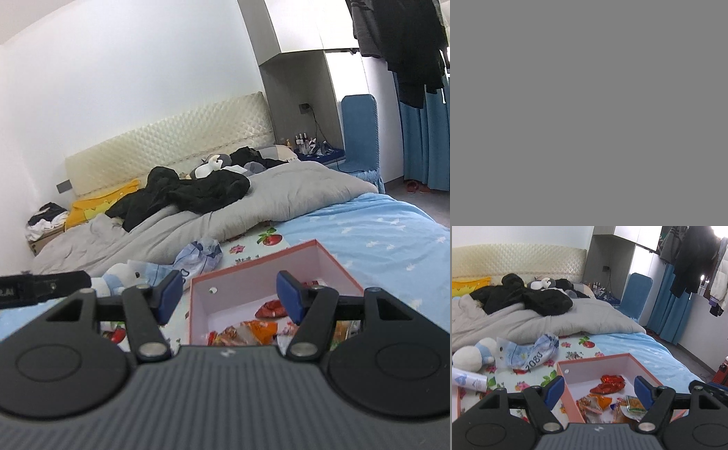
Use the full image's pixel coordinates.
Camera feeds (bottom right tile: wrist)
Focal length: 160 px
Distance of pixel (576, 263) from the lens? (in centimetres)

It's 195.9cm away.

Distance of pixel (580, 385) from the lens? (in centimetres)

It's 60.6cm away.

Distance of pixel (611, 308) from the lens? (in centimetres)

It's 125.3cm away.

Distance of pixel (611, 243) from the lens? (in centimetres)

It's 197.2cm away.

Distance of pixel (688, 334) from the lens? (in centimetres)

It's 212.4cm away.

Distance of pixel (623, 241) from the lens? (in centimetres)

It's 174.6cm away.

